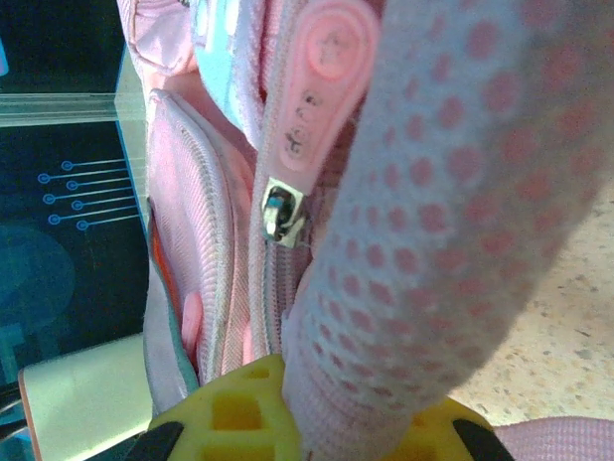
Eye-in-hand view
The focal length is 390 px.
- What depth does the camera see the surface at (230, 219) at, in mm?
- 127 mm, roughly.
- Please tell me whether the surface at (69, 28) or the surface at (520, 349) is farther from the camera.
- The farther one is the surface at (69, 28).
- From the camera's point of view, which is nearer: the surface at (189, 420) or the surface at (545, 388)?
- the surface at (189, 420)
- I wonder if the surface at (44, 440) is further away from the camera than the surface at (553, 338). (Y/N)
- Y
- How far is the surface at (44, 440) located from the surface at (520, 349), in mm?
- I get 536 mm.
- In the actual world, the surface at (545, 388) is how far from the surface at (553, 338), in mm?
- Close to 21 mm.
